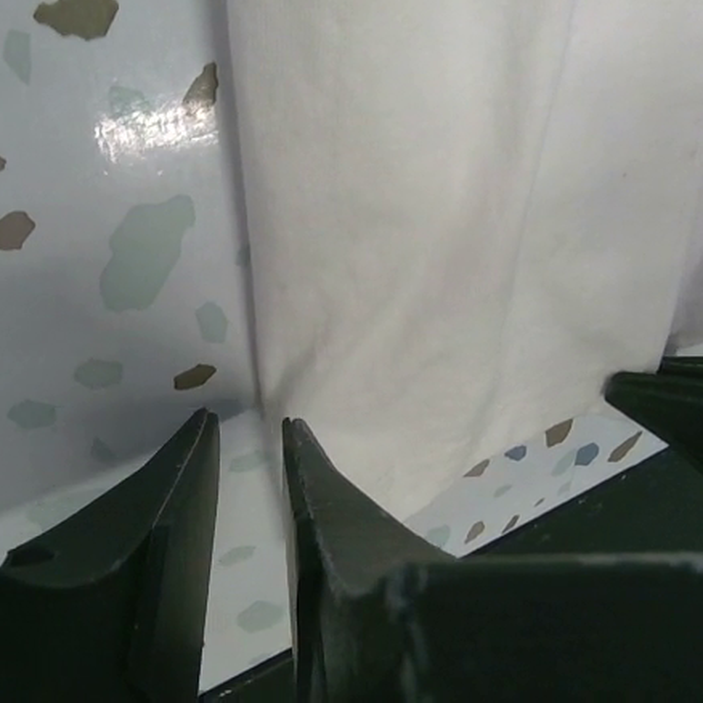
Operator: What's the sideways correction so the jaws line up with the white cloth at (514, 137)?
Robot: 0.06m right
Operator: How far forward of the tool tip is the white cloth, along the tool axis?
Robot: 0.05m
